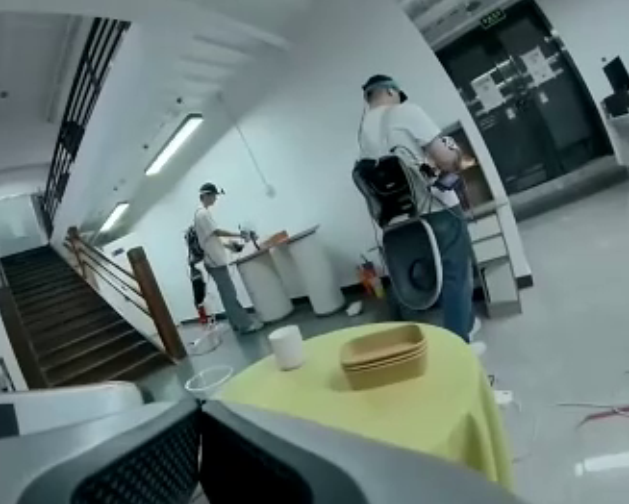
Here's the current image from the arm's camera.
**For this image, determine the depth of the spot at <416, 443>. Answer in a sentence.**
From the viewpoint of this photo, the spot at <416, 443> is 0.35 metres away.

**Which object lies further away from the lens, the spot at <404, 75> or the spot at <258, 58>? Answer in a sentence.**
Between the spot at <258, 58> and the spot at <404, 75>, the one that lies farther from the camera is the spot at <258, 58>.

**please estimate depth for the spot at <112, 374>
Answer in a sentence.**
Measured from the camera, the spot at <112, 374> is 2.08 metres away.

